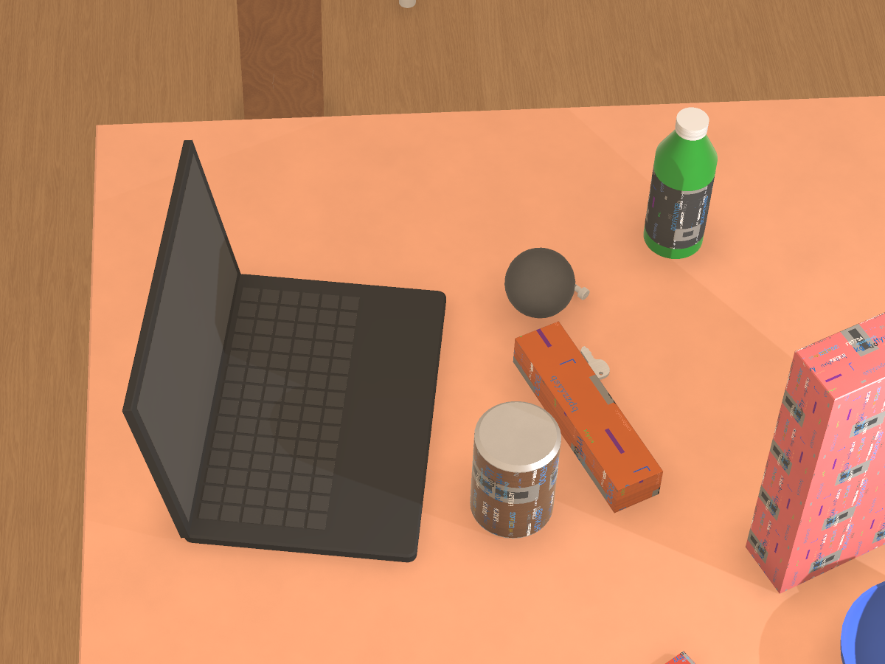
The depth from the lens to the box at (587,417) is 1.92 m.
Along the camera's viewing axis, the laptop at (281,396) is 1.96 m out.
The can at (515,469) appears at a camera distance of 1.80 m.
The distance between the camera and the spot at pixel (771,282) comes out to 2.07 m.
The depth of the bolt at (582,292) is 2.04 m.
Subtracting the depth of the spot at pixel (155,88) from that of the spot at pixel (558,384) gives -1.44 m.
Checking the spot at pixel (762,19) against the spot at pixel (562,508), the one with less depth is the spot at pixel (562,508).
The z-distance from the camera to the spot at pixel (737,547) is 1.88 m.
